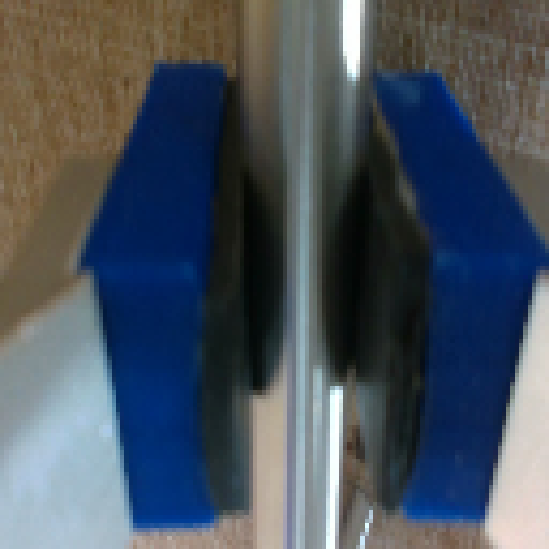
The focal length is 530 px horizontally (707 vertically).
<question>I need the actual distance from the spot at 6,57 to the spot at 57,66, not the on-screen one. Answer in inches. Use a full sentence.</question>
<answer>Measured point to point, the spot at 6,57 and the spot at 57,66 are 1.0in apart.</answer>
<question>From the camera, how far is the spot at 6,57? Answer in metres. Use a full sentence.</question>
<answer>Relative to the camera, the spot at 6,57 sits at a depth of 0.163m.</answer>
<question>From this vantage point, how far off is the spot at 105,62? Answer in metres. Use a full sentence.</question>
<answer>Measured from the camera, the spot at 105,62 is 0.210m away.</answer>
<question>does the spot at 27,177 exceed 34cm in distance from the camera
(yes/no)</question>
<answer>no</answer>
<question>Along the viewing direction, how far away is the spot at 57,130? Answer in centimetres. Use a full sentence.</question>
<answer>Relative to the camera, the spot at 57,130 sits at a depth of 18.9cm.</answer>
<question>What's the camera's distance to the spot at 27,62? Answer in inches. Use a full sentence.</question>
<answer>The z-distance from the camera to the spot at 27,62 is 6.8in.</answer>
